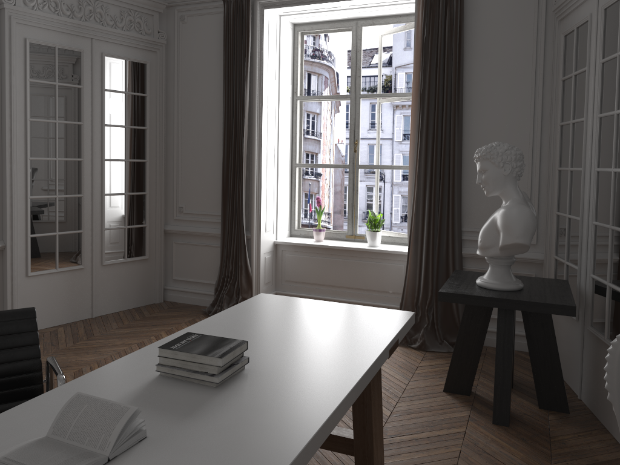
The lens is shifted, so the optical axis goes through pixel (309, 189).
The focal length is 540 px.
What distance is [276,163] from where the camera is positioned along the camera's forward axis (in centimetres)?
560

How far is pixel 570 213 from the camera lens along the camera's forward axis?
3.79 metres

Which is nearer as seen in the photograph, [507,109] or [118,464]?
[118,464]

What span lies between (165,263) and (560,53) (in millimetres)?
4282

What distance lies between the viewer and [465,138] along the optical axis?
454 cm

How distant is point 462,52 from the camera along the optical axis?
14.7ft

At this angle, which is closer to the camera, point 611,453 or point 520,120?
point 611,453

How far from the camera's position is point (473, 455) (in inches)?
110

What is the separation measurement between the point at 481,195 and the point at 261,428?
3.43 m

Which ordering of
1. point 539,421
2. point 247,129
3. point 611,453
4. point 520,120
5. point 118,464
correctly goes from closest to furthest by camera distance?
1. point 118,464
2. point 611,453
3. point 539,421
4. point 520,120
5. point 247,129

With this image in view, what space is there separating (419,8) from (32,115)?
11.2 feet

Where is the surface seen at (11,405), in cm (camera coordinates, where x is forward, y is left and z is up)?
(202, 113, -82)

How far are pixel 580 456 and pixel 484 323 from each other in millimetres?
897

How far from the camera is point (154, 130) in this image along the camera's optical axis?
5.55 metres

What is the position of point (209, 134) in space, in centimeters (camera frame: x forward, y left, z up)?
(552, 103, 57)

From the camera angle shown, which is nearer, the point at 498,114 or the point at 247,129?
the point at 498,114

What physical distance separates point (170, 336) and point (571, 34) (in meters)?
3.39

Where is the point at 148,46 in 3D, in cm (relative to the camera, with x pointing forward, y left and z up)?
(542, 164, 145)

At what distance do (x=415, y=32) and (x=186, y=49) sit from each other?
7.94 feet

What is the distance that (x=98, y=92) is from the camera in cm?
505

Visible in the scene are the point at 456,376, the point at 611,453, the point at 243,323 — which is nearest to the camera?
the point at 243,323

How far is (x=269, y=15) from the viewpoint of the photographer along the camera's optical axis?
5.34 m

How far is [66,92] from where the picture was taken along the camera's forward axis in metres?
4.81
